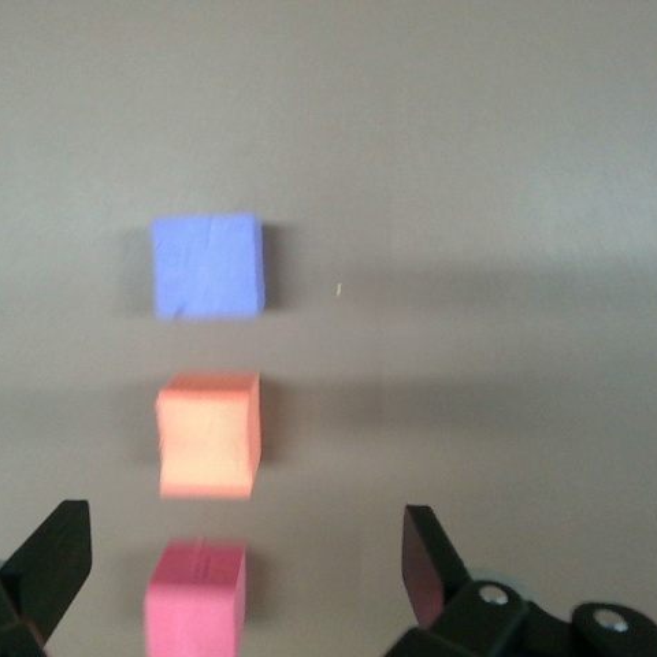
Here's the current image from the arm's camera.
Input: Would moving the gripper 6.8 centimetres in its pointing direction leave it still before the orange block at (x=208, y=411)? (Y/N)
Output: Y
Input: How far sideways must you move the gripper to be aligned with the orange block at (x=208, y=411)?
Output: left by 3 centimetres
